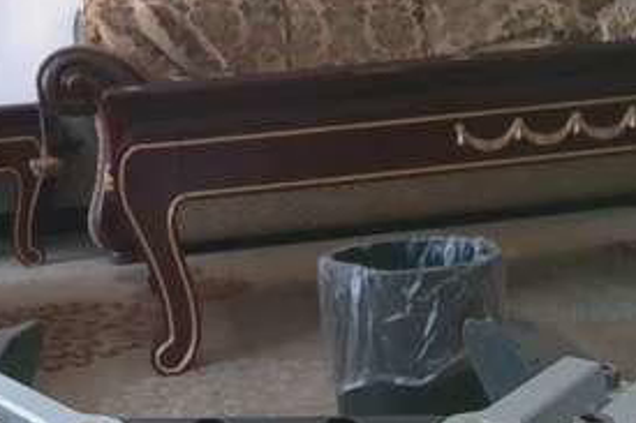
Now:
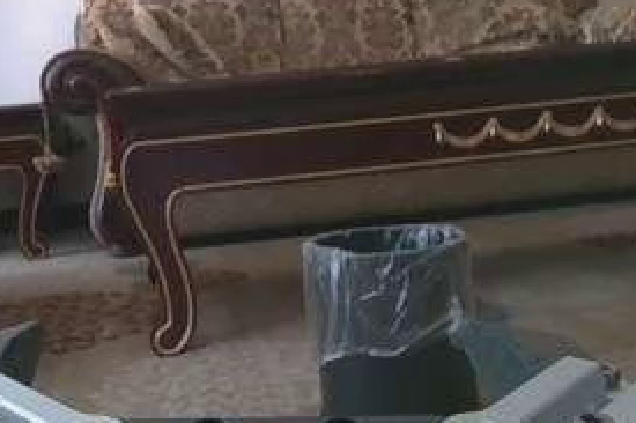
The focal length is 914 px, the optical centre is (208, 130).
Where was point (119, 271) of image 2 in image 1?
[118, 279]
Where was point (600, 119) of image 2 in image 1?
[633, 120]
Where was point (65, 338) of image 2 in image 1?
[61, 354]
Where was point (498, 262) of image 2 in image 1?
[518, 271]
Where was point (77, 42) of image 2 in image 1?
[75, 40]
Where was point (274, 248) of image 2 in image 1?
[280, 255]
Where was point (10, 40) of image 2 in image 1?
[8, 38]
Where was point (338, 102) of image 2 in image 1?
[353, 102]
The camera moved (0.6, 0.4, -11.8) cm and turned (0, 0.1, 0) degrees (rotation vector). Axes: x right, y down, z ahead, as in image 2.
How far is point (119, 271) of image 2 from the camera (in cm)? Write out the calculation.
Same point in image 1: (118, 279)
Lens distortion: small
With the camera's turn undone = (118, 279) rotated by (0, -0.1, 0) degrees = (116, 279)
Shift in y = 279 - 271 = 8 px, too small to triangulate
Estimated depth ≈ 260.6 cm
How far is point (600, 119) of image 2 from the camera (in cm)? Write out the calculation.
Same point in image 1: (633, 120)
Lens distortion: small
With the camera's turn undone = (633, 120) rotated by (0, -0.1, 0) degrees = (631, 120)
Shift in x = 631 - 600 = 31 px
Pixels from centre = 631 - 208 = 423 px
Depth = (focal length * move right - pixels from centre * move ahead) / shift = (914 * 0.6 - 423 * (-11.8)) / 31 = (548.4 - (-4991.4)) / 31 = 5539.8 / 31 = 178.7 cm
